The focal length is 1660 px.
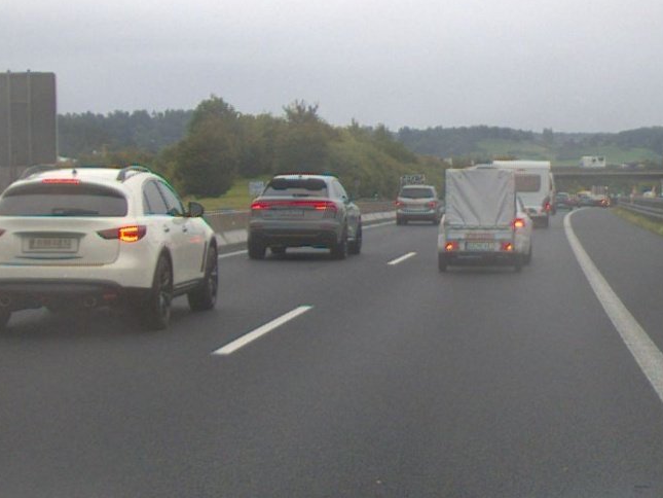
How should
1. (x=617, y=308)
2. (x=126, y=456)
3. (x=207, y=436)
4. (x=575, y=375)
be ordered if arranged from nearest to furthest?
(x=126, y=456) → (x=207, y=436) → (x=575, y=375) → (x=617, y=308)

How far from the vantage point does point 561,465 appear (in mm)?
9153

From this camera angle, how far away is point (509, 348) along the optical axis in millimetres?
15882

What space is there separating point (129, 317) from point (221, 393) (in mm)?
4262

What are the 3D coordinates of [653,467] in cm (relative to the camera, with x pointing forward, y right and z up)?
(898, 175, -114)

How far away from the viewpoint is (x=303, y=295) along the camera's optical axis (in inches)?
929

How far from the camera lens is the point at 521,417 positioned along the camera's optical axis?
11135 millimetres

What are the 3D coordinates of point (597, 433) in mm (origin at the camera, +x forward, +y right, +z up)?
(10258, 1650, -1102)

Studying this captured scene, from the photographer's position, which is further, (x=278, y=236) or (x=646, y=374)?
(x=278, y=236)

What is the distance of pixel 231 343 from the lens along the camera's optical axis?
16236 millimetres

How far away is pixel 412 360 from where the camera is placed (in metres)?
14.6

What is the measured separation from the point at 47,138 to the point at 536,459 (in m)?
22.7

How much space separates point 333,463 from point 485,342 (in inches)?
283

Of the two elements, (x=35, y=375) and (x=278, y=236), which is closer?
(x=35, y=375)

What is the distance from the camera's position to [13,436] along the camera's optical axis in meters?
10.6

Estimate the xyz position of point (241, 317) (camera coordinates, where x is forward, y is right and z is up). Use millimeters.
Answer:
(19579, -1020, -748)

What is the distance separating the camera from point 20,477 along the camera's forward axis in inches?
354

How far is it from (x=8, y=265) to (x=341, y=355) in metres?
3.68

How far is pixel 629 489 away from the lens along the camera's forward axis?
8.46 m

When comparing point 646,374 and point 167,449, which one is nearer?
point 167,449

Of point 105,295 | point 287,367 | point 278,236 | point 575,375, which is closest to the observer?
point 575,375

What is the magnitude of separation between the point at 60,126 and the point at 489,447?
22.3 meters

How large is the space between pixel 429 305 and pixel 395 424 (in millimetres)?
10621
